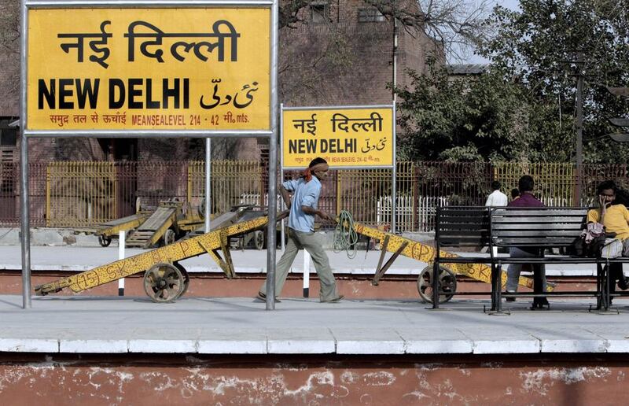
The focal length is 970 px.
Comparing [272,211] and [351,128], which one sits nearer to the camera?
[272,211]

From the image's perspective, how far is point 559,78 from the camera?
118 ft

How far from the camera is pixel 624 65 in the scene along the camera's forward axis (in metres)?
34.6

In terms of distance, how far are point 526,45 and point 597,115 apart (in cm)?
370

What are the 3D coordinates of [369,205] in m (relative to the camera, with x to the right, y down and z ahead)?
(1.52, 0.08, 26.75)

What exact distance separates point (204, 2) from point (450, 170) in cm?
1700

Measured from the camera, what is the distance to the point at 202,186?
1102 inches

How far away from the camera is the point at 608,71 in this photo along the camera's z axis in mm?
34875

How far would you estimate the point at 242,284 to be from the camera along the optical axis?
15.0 m

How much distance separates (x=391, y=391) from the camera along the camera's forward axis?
23.5 feet

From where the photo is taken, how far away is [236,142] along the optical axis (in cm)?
3688

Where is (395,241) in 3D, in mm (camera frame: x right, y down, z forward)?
(988, 473, 11836)

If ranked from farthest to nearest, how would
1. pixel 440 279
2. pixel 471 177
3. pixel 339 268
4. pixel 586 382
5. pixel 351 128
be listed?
1. pixel 471 177
2. pixel 351 128
3. pixel 339 268
4. pixel 440 279
5. pixel 586 382

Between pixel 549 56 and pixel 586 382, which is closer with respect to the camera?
pixel 586 382

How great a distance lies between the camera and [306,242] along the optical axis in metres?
10.9

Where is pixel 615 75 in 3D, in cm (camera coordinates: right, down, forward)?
(1082, -457, 3506)

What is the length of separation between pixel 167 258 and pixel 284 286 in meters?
3.93

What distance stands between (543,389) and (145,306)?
16.0 feet

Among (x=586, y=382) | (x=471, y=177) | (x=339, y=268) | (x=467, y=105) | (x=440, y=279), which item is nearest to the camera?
(x=586, y=382)

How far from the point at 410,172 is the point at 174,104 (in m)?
17.0

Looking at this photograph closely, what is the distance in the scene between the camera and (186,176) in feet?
89.5

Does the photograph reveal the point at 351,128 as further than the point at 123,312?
Yes

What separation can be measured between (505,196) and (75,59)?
1601 centimetres
